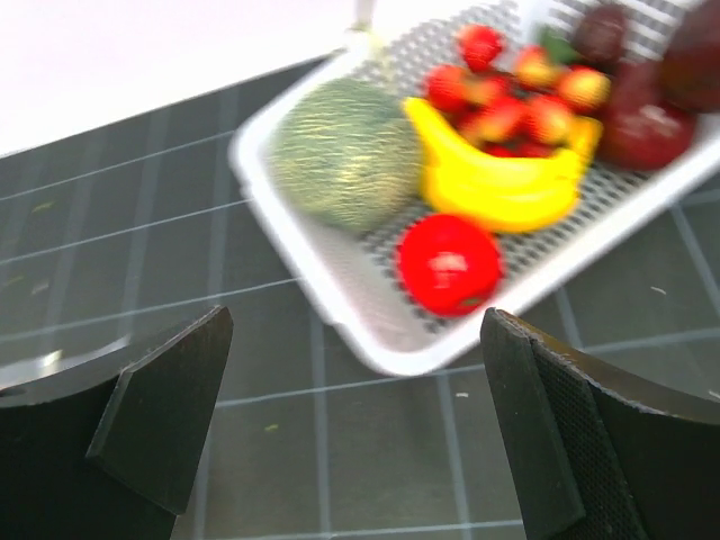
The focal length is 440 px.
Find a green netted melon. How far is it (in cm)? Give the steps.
Location: (349, 151)
Edges: (297, 104), (401, 208)
Size in pixels = √((401 − 297)² + (208 − 104)²) = 147 px
True size ≈ 10.7 cm
Distance from the camera = focal length × true size ÷ size in pixels = 440 × 10.7 ÷ 147 = 32.0 cm
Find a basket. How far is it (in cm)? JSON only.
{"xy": [345, 275], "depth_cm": 32.4}
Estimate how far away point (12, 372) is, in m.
0.476
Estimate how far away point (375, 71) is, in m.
0.394
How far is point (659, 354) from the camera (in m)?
0.315
